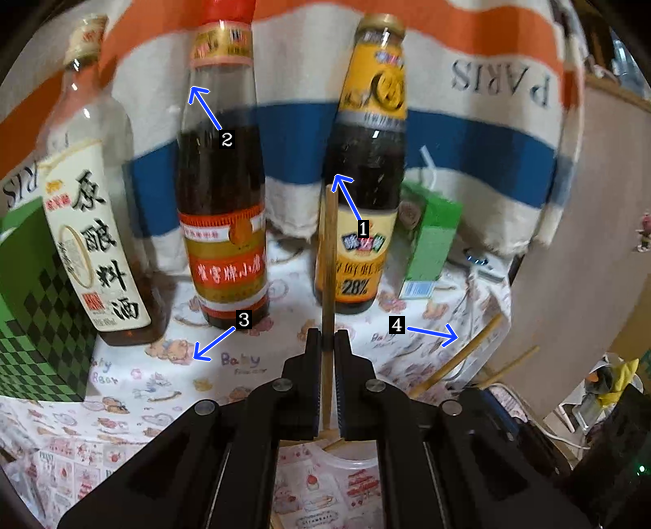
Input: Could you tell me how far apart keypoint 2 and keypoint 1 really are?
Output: roughly 113mm
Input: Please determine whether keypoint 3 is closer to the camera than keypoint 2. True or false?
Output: false
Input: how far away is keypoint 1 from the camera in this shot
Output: 163mm.
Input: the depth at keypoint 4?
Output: Somewhere near 309mm.
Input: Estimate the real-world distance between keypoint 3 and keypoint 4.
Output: Roughly 319mm in a straight line.
